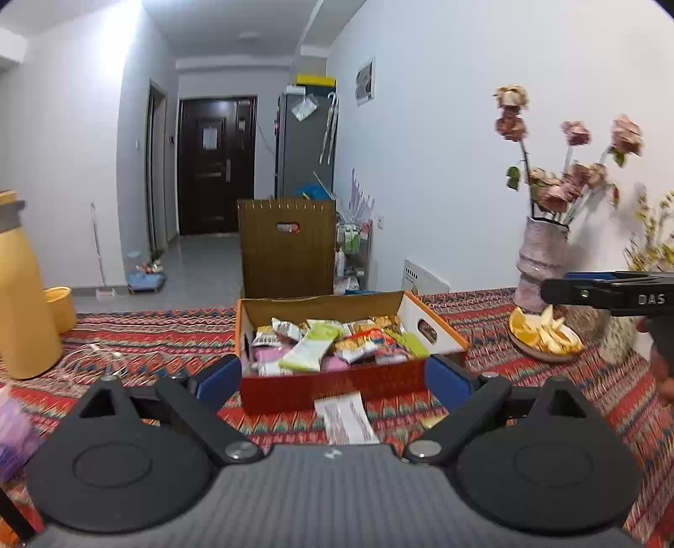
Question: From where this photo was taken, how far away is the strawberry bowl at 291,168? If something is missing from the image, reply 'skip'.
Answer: skip

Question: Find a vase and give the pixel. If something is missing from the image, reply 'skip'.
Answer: 541,261

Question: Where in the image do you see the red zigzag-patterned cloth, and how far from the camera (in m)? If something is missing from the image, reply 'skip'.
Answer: 484,308, 0.7 m

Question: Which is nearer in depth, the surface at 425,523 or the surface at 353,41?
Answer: The surface at 425,523 is closer.

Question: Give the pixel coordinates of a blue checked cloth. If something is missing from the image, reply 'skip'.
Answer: skip

